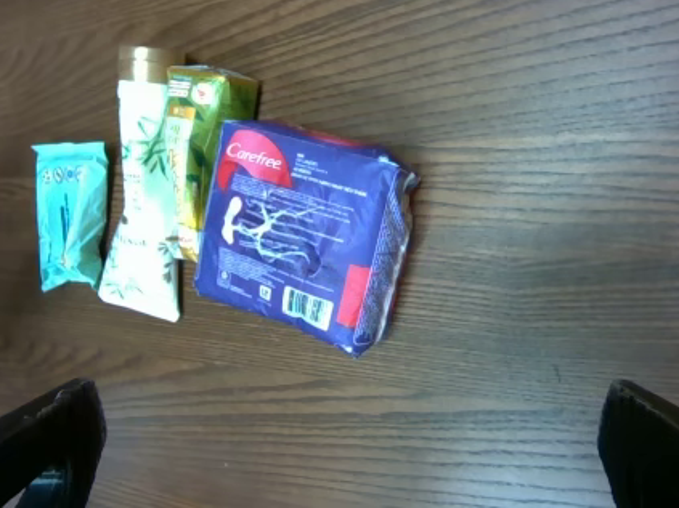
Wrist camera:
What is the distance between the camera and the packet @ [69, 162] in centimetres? 44.1 cm, roughly.
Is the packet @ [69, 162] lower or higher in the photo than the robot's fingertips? In the photo, the packet @ [69, 162] appears higher than the robot's fingertips.
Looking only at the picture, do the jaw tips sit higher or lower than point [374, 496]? In the picture, the jaw tips appear higher than point [374, 496].
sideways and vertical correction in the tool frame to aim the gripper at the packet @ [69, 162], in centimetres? The gripper should go 24.0 cm to the left and 7.0 cm down.
